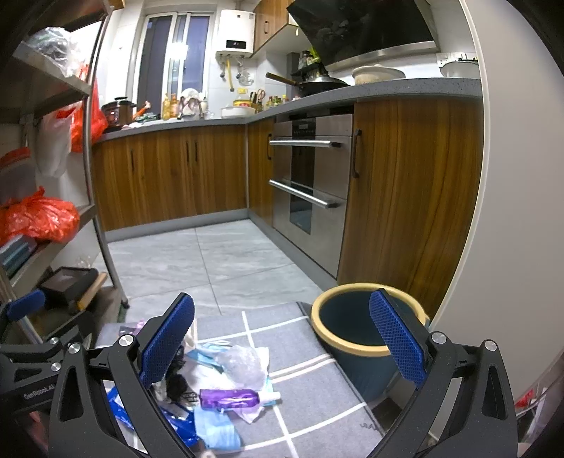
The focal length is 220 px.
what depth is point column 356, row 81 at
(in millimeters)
728 millimeters
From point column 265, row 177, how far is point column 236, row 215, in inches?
20.1 inches
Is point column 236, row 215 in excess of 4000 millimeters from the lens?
no
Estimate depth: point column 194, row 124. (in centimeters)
125.7 centimeters
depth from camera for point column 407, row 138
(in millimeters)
431 millimeters
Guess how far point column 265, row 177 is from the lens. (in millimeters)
1278 millimeters
